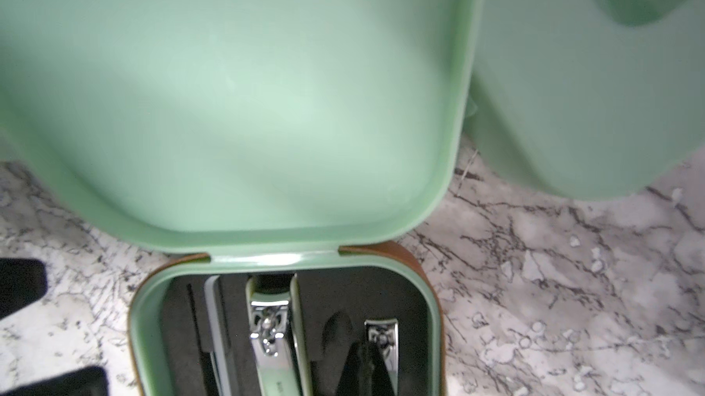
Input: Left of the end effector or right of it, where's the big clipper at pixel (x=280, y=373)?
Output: left
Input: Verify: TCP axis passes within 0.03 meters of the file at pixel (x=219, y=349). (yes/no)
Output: no
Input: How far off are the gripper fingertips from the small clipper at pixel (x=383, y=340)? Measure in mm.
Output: 9
